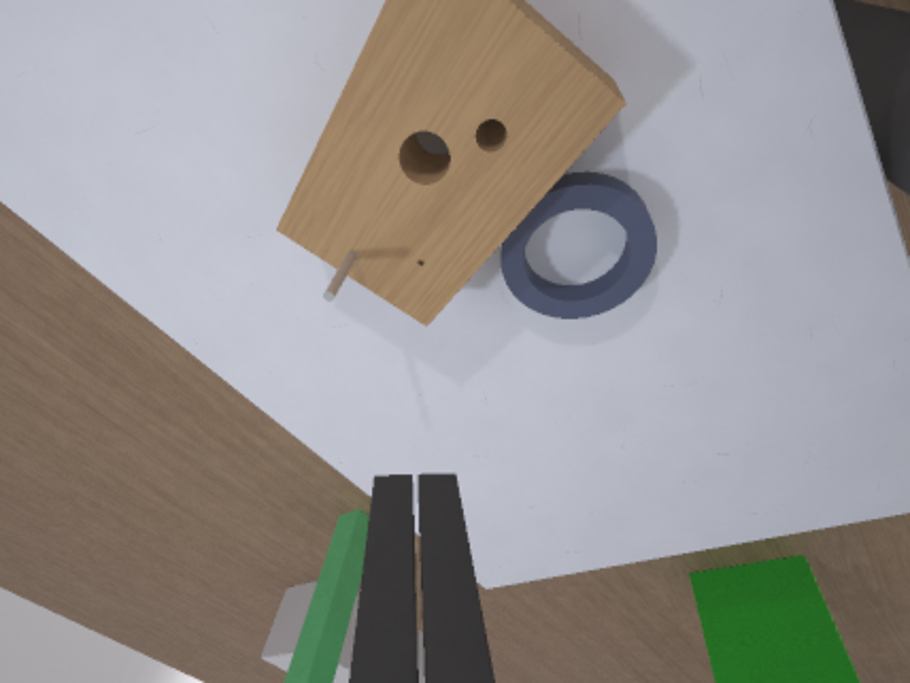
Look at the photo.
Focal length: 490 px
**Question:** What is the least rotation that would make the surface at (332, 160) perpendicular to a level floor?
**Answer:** 90 degrees

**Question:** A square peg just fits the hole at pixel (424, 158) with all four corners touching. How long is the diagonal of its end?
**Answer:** 33 millimeters

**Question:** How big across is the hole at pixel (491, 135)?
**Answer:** 18 millimeters

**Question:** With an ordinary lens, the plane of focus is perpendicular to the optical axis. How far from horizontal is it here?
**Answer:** 39 degrees

